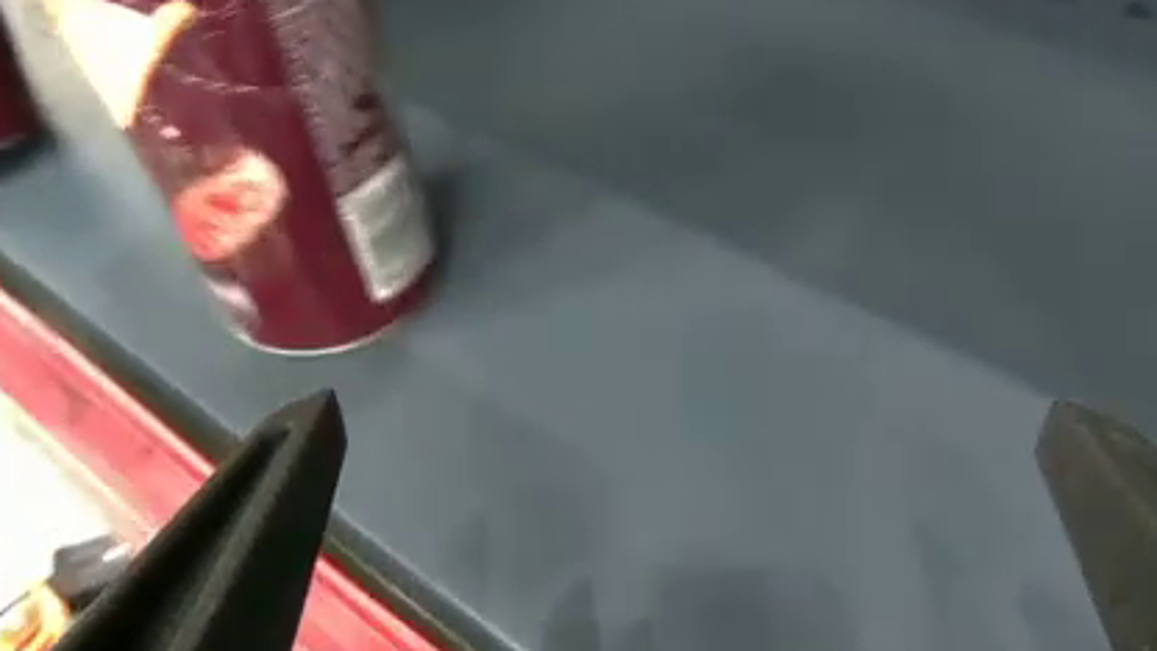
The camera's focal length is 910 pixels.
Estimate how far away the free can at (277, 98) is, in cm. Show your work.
True span ≈ 6.0 cm
Edges: (148, 172), (373, 44)
Apparent span = √((373 − 148)² + (172 − 44)²) = 259 px
Distance = focal length × true span ÷ apparent span = 910 × 6.0 ÷ 259 = 21.1 cm
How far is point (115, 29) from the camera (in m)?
0.18
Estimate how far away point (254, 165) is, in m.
0.20
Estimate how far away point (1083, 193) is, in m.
0.28
